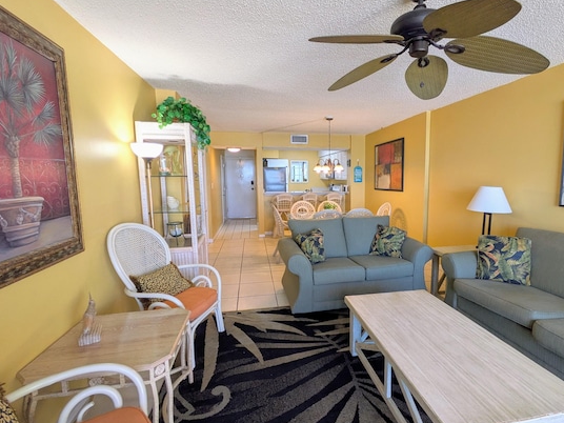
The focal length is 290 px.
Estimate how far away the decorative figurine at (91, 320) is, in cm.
139.3
